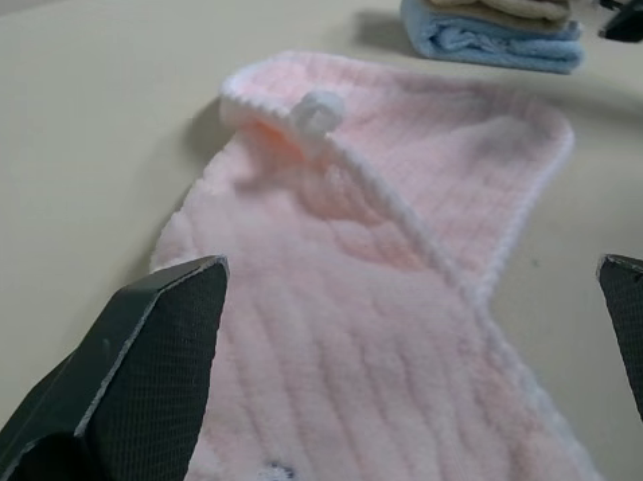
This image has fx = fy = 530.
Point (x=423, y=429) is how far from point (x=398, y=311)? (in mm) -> 48 mm
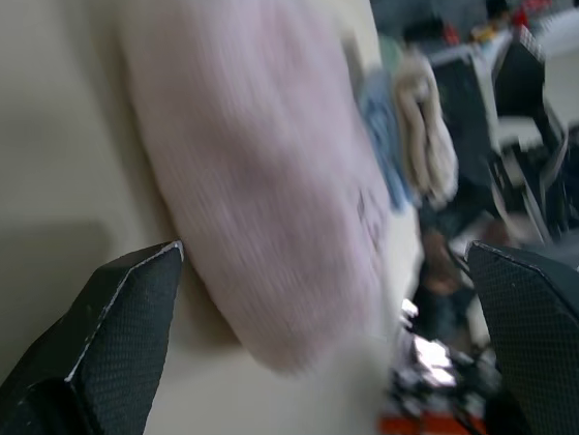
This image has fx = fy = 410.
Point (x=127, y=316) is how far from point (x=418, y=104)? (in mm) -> 400 mm
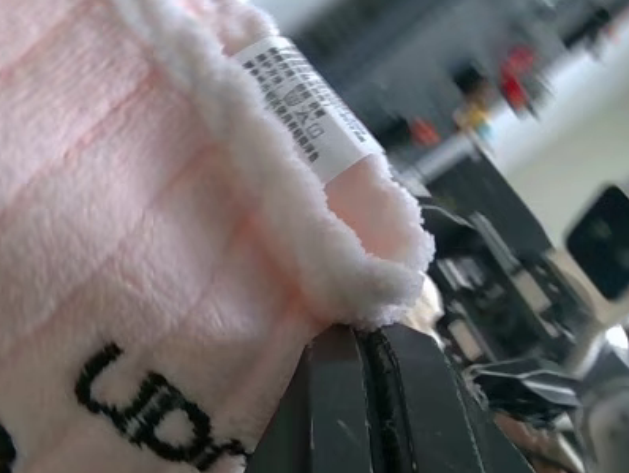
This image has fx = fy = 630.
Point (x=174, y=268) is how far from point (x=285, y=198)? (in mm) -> 19 mm
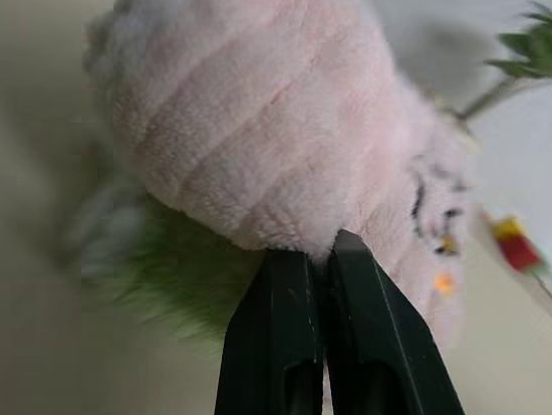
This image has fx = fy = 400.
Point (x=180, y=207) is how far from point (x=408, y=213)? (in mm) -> 78 mm
